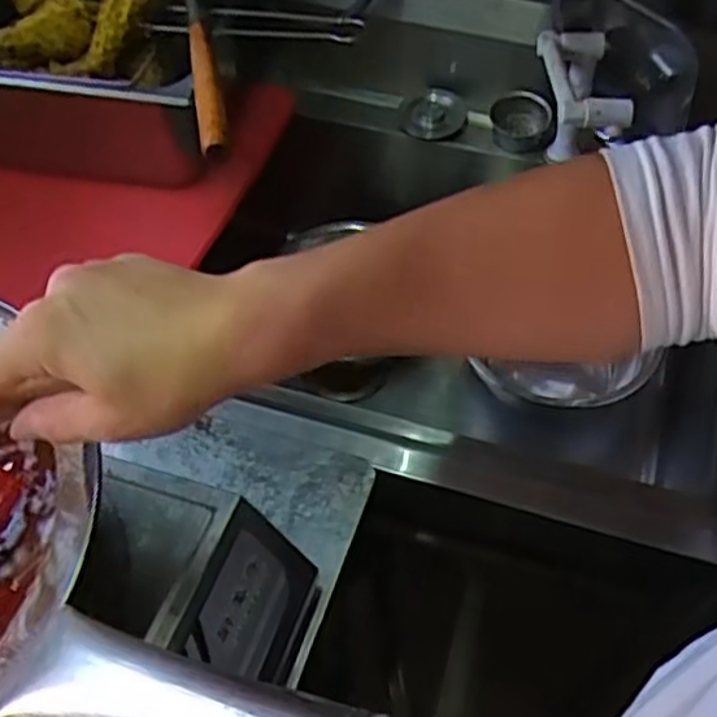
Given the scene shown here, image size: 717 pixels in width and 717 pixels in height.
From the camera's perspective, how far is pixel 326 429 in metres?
0.730

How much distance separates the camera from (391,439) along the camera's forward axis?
0.736 metres

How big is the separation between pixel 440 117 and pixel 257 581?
673mm

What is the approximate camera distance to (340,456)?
70.2cm

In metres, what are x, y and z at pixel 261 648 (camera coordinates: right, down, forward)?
(-0.066, 0.199, 0.552)

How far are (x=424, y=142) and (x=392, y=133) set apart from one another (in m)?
0.041

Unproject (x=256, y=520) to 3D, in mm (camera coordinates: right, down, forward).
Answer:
(-71, 114, 567)

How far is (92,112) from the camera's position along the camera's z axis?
3.003 feet

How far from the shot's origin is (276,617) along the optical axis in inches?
22.39

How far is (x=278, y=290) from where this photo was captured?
34.3cm

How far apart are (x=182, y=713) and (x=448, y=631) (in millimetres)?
1065

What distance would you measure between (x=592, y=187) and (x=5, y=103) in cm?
79.4

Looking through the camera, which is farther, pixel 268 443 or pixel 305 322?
pixel 268 443

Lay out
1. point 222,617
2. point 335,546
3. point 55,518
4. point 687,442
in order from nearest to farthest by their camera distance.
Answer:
point 55,518, point 222,617, point 335,546, point 687,442

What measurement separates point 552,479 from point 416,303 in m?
0.408

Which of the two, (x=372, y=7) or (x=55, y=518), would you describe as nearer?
(x=55, y=518)

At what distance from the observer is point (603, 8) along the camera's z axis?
84.1 cm

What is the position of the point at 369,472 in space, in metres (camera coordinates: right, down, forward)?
(0.010, 0.099, 0.700)

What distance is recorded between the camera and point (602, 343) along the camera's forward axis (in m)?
0.352

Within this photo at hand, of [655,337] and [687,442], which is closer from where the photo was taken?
[655,337]

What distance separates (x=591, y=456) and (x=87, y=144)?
716mm

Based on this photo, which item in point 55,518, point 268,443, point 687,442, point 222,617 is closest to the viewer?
point 55,518

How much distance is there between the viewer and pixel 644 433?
3.117 ft
